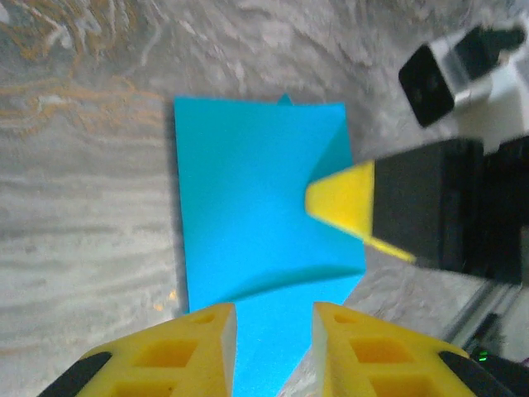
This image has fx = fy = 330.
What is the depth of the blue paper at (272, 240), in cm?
17.1
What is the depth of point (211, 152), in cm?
15.0
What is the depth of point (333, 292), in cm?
17.4
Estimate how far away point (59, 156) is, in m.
0.116
